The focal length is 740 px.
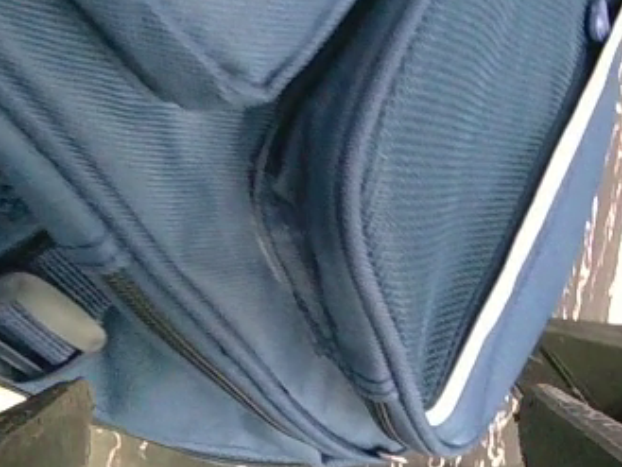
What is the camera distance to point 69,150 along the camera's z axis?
12.2cm

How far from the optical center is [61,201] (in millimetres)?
125

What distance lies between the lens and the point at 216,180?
14.9cm

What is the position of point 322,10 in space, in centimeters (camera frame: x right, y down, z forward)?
(0.2, -4.1, 13.9)

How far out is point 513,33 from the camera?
19.8 cm

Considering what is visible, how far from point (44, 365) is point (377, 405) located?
0.084 metres

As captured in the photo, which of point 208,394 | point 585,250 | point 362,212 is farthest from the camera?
point 585,250

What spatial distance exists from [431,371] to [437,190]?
0.161 ft

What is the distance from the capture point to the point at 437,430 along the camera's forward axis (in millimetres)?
205

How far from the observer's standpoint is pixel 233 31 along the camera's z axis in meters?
0.125

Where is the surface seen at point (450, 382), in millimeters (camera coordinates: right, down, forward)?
(38, 41, 200)

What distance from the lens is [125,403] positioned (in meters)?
0.204

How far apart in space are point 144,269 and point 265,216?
0.105 feet

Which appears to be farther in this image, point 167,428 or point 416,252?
point 167,428

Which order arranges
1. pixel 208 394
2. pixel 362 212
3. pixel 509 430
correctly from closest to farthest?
pixel 362 212 → pixel 208 394 → pixel 509 430

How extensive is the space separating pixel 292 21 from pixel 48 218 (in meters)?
0.055

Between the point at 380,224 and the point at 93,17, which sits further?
the point at 380,224

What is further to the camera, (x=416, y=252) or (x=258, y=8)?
(x=416, y=252)

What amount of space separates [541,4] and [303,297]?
10.8 centimetres

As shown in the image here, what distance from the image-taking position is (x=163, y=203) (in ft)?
0.455

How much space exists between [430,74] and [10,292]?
4.05 inches

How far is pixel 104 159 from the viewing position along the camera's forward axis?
0.127 metres

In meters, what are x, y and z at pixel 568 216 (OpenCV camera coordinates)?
(0.089, -0.006, 0.256)
